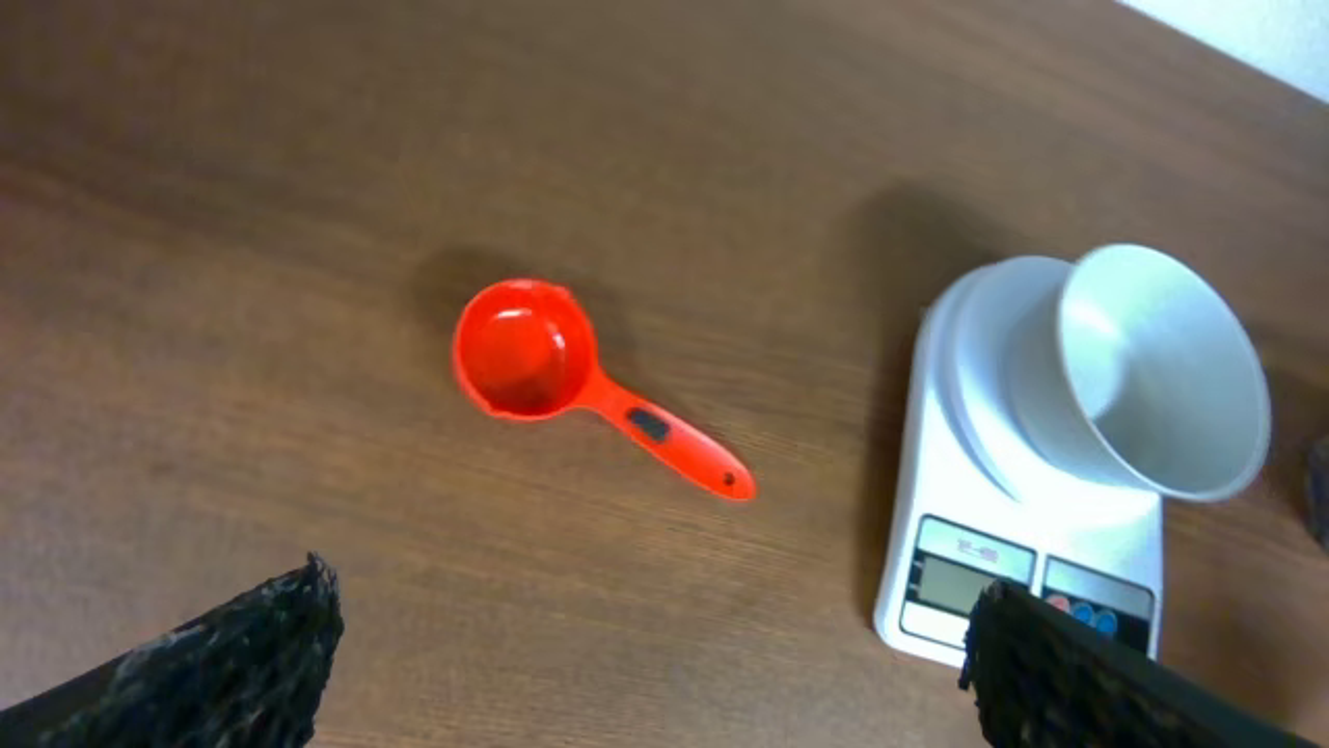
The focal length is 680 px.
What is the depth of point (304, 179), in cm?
29.8
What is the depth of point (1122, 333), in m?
0.353
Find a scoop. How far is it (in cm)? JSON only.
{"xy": [532, 375], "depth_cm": 29.8}
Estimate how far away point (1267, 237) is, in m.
0.499
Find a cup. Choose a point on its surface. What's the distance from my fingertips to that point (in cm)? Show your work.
Where the fingertips would meet: pixel (658, 614), depth ≈ 9.5 cm
Cup: pixel (1136, 391), depth ≈ 34.8 cm
Forward = object depth − fingertip depth = 34.8 − 9.5 = 25.3 cm
Right of the fingertips ≈ 24.6 cm
Down from the fingertips ≈ -2.5 cm
Distance = √(forward² + right² + down²) = √(25.3² + 24.6² + (-2.5)²) = 35.4 cm
